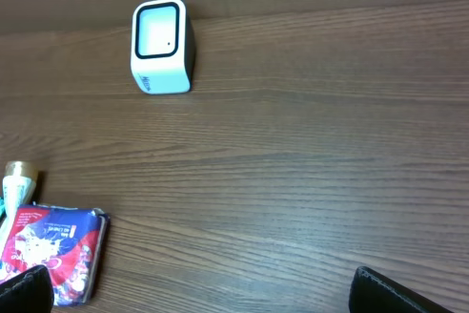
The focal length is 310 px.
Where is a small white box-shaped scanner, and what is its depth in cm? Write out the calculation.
Position in the image: (162, 55)
Endpoints: (132, 47), (194, 47)
Size in pixels = 194 - 132 = 62 px
True size ≈ 10.0 cm
Distance = focal length * true size / size in pixels = 310 * 10.0 / 62 = 50.0 cm
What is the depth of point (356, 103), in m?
0.424
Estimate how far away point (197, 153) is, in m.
0.462
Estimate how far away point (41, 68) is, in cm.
63.4
